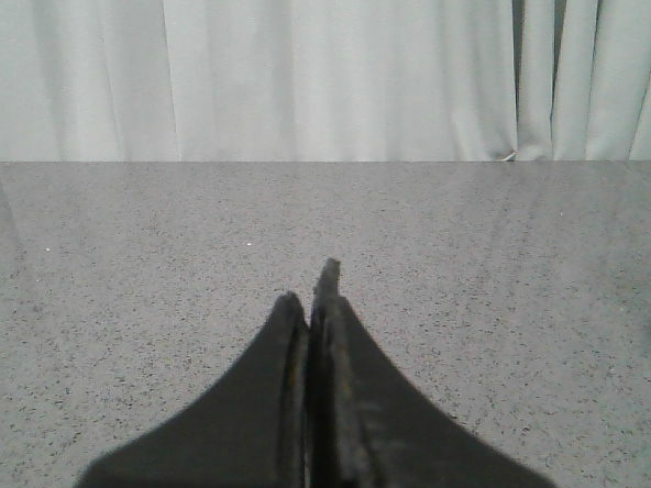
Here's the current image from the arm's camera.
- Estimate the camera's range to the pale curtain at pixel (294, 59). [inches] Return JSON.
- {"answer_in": 30.8}
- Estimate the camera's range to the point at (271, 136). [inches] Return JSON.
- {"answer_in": 32.6}
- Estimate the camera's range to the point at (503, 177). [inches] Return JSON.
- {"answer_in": 30.9}
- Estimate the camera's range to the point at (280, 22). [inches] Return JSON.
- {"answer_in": 29.7}
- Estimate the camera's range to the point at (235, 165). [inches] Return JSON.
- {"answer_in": 32.8}
